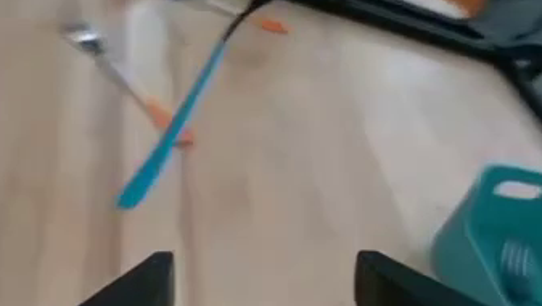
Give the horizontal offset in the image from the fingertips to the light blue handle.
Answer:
Left: 0.061 metres
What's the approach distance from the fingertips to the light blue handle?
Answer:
About 0.248 metres
